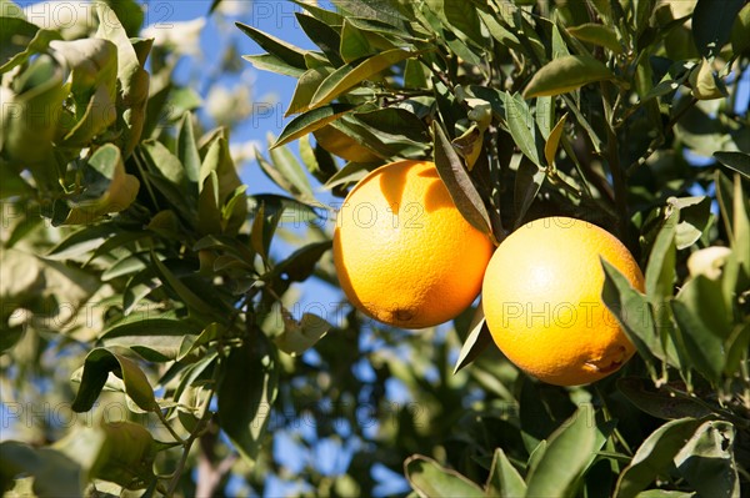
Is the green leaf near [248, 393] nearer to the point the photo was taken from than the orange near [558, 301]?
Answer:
no
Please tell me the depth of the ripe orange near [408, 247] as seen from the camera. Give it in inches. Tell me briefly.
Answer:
The depth of the ripe orange near [408, 247] is 25.9 inches.
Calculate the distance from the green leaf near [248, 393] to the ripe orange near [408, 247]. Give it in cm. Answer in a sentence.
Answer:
Measured point to point, the green leaf near [248, 393] and the ripe orange near [408, 247] are 17.0 centimetres apart.
